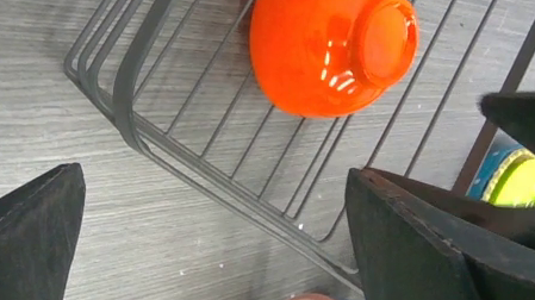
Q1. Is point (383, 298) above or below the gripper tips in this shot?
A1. below

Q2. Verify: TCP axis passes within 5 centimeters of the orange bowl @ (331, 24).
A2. nope

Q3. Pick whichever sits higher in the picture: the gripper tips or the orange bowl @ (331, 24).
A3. the orange bowl @ (331, 24)

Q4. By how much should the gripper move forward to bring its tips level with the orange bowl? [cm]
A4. 13

